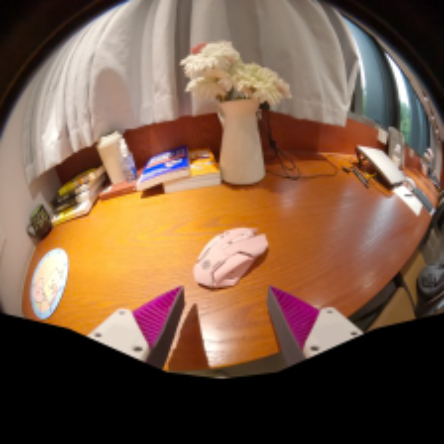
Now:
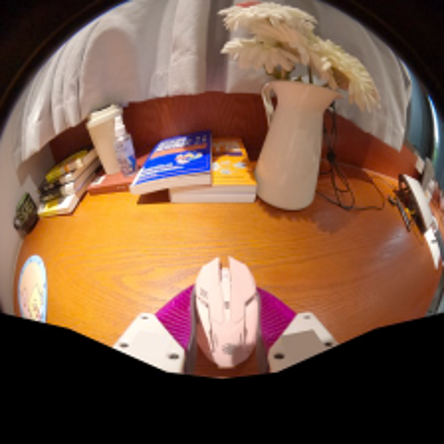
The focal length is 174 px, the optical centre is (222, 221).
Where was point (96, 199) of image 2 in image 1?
[106, 202]
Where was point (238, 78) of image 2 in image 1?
[199, 104]
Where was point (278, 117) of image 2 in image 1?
[226, 126]
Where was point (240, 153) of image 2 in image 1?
[208, 156]
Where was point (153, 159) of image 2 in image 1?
[149, 168]
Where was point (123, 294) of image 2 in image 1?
[137, 245]
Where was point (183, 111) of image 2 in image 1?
[165, 133]
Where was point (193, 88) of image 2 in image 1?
[171, 116]
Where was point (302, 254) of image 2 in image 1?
[255, 206]
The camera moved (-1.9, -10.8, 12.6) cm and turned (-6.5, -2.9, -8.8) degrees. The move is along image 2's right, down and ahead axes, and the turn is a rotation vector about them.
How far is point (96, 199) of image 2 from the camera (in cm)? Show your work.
In image 1: (106, 202)
Lens distortion: too large to triangulate
Depth ≈ 31.9 cm
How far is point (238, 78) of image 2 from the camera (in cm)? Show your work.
In image 1: (199, 104)
Lens distortion: too large to triangulate
Depth ≈ 23.3 cm
